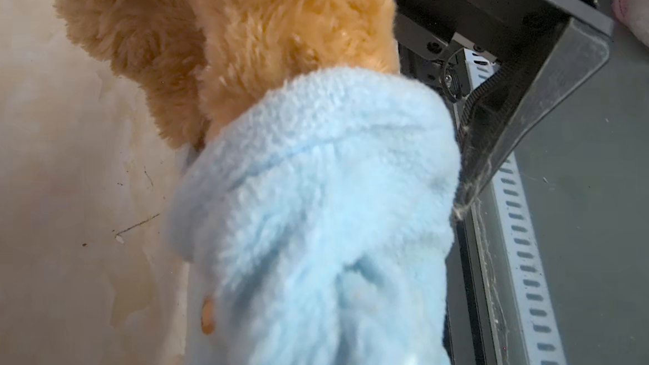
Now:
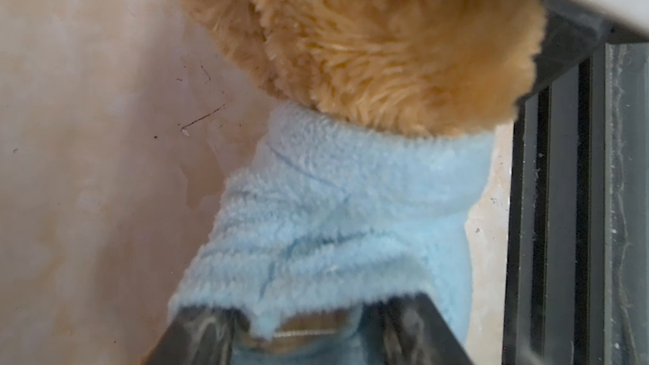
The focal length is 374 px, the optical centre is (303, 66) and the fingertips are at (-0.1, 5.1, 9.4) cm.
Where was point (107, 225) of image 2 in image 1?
[1, 357]
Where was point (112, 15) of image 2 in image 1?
[55, 119]
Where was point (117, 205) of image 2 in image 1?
[22, 329]
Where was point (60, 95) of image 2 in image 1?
out of view
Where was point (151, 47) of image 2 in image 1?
[95, 152]
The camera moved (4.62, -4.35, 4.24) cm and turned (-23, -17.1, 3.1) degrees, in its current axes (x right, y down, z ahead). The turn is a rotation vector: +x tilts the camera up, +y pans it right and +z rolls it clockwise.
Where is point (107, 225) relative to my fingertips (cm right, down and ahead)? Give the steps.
In image 1: (1, 357)
Lens distortion: small
Corrected for the turn = (1, 357) rotated by (23, 17.1, -3.1) degrees = (194, 150)
Parallax in x = 194 − 107 = 87 px
Pixels from centre = 194 − 303 = -109 px
Depth = (focal length × move right − pixels from centre × move ahead) ÷ parallax = (374 × 4.62 − (-109) × 4.24) ÷ 87 = (1727.88 − (-462.16)) ÷ 87 = 2190.04 ÷ 87 = 25.2 cm
Right of the camera ≈ -13.3 cm
Down from the camera ≈ 10.0 cm
From the fingertips = (right, down, depth) − fingertips = (-13.3, 10.0, 25.2) − (-0.1, 5.1, 9.4) = (-13.2, 4.9, 15.8) cm
Would closing now pinch that exact spot? no
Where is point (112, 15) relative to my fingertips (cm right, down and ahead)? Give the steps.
In image 1: (55, 119)
Lens distortion: small
Corrected for the turn = (55, 119) rotated by (23, 17.1, -3.1) degrees = (190, -22)
Parallax in x = 190 − 112 = 78 px
Pixels from centre = 190 − 303 = -113 px
Depth = (focal length × move right − pixels from centre × move ahead) ÷ parallax = (374 × 4.62 − (-113) × 4.24) ÷ 78 = (1727.88 − (-479.12)) ÷ 78 = 2207 ÷ 78 = 28.3 cm
Right of the camera ≈ -14.5 cm
Down from the camera ≈ -3.6 cm
From the fingertips = (right, down, depth) − fingertips = (-14.5, -3.6, 28.3) − (-0.1, 5.1, 9.4) = (-14.4, -8.7, 18.9) cm
Would closing now pinch that exact spot? no
